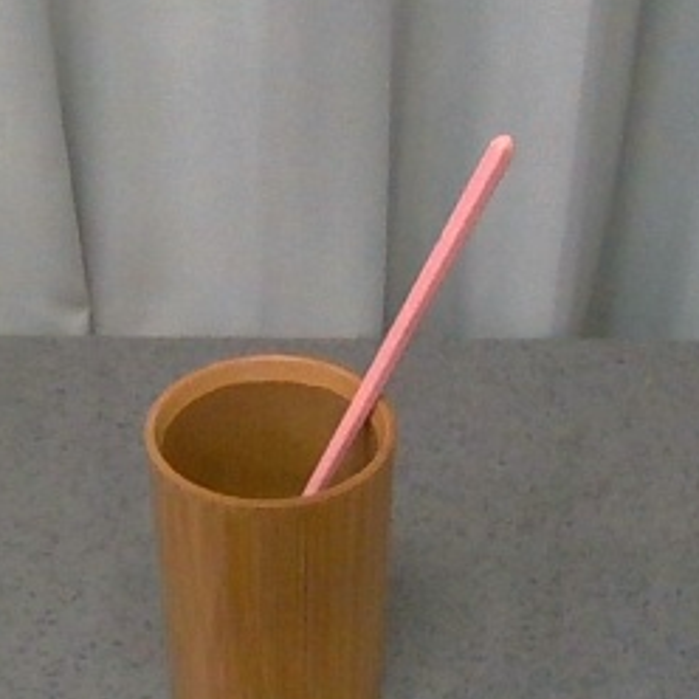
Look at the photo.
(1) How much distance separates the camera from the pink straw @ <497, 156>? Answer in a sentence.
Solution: It's about 35.7 cm away.
